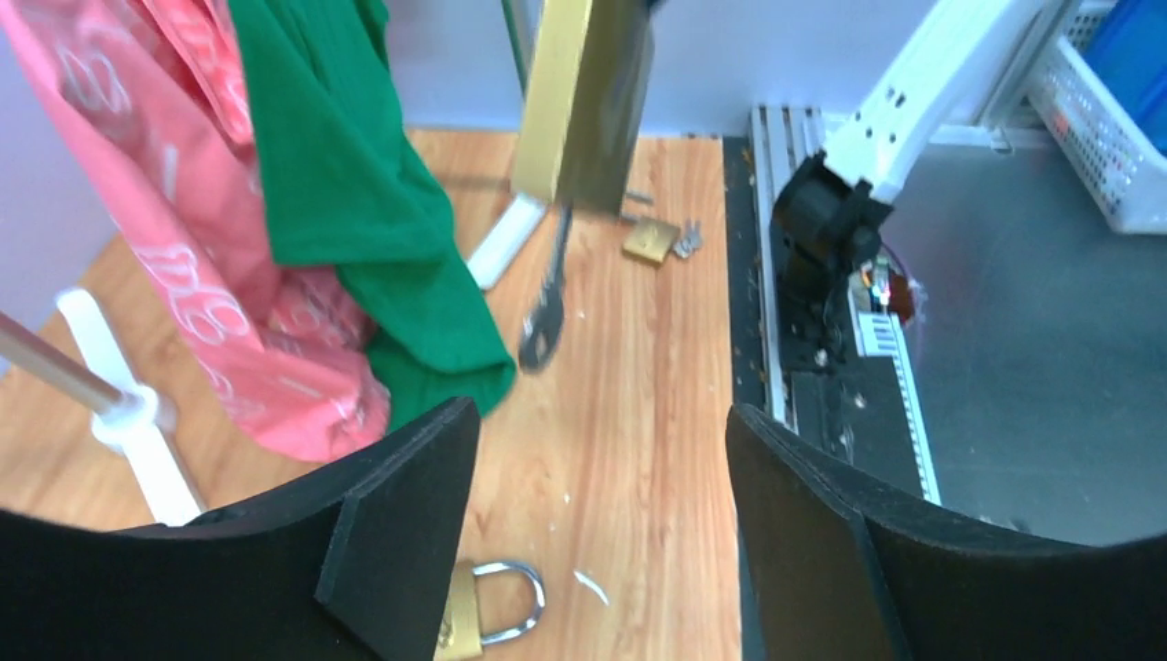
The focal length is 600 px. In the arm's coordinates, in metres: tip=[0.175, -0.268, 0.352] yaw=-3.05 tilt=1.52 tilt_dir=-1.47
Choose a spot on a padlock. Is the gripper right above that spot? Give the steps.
Padlock: pixel (564, 97)
Going straight down, the gripper lands at: (626, 650)
Error right in the picture ≈ 0.000 m
Error up in the picture ≈ 0.016 m
Picture right, in the arm's axes = (cos(yaw), sin(yaw)) = (cos(-3.05), sin(-3.05)) = (-0.996, -0.091)
Picture up, in the arm's axes = (-sin(yaw), cos(yaw)) = (0.091, -0.996)
Move = error right × picture right + error up × picture up = 0.000 × (-0.996, -0.091) + 0.016 × (0.091, -0.996) = (0.001, -0.016) m
Goal = tip + move = (0.175, -0.268) + (0.001, -0.016) = (0.176, -0.284) m
Distance to move = √(0.001² + (-0.016)²) = 0.016 m
Lined up (within 0.02 m)? 0.016 < 0.02, so yes
